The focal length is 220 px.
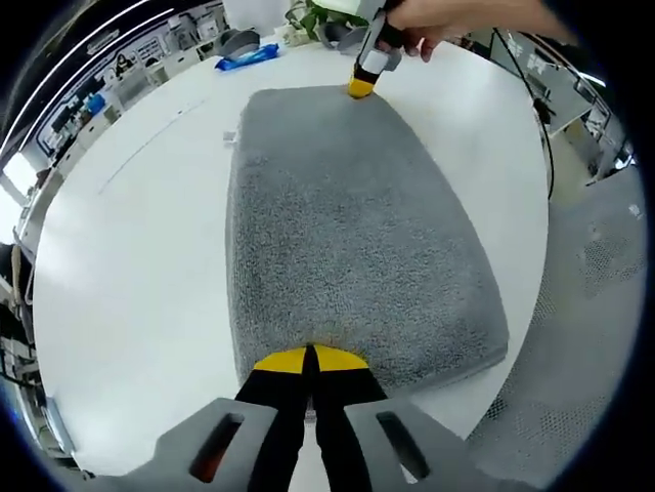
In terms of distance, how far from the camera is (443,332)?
0.340 ft

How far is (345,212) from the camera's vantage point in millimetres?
140

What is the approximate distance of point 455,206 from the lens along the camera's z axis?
0.142m

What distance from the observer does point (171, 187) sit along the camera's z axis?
0.642 feet

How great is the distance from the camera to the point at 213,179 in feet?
0.625

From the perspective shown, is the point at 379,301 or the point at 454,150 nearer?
the point at 379,301

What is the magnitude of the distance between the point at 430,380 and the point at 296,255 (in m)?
0.108

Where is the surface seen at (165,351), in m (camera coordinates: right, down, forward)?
(-0.119, 0.079, 0.123)

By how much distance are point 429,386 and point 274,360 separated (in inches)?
3.39

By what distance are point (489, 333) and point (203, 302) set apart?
0.198m

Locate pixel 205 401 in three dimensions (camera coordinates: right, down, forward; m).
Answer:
(-0.079, 0.105, 0.108)

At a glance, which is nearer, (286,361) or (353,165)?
(286,361)

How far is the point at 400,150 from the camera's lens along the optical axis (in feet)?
0.556

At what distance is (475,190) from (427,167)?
60 mm

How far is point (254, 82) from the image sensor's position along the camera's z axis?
307mm

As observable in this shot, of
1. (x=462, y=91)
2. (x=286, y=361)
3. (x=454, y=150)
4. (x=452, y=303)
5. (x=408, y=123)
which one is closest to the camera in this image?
(x=286, y=361)

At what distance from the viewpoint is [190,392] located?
110 mm

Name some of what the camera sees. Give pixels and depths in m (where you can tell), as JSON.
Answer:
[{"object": "round white table", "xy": [133, 256], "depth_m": 0.162}, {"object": "grey towel", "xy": [348, 226], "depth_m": 0.135}, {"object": "cable", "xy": [542, 114]}, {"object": "blue packet", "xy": [246, 56]}]
